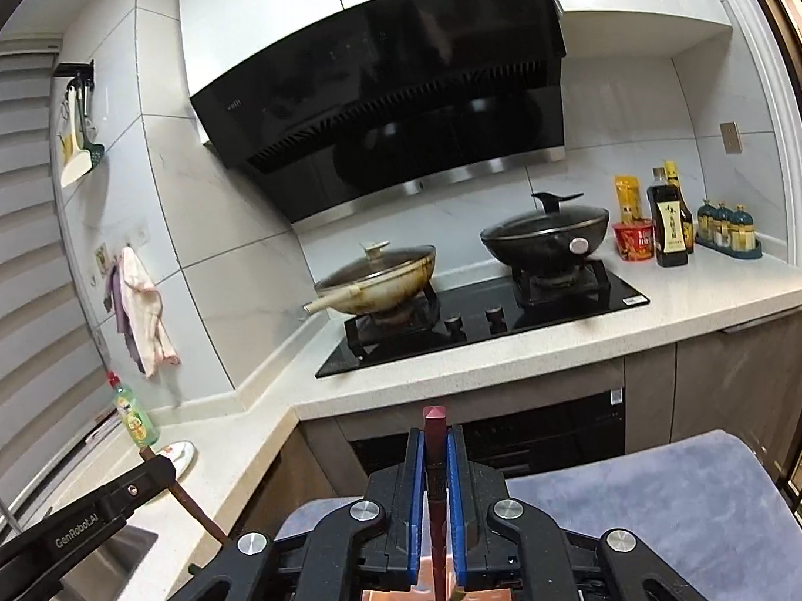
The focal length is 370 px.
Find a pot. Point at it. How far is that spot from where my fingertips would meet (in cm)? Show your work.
Where the fingertips would meet: pixel (439, 450), depth ≈ 12.9 cm
Pot: pixel (377, 282), depth ≈ 78.0 cm
Forward = object depth − fingertip depth = 78.0 − 12.9 = 65.1 cm
Right of the fingertips ≈ -13.1 cm
Down from the fingertips ≈ -18.4 cm
Straight-line distance = √(forward² + right² + down²) = √(65.1² + (-13.1)² + (-18.4)²) = 68.9 cm
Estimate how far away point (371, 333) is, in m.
0.92
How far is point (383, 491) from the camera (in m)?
0.09
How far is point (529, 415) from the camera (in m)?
0.69
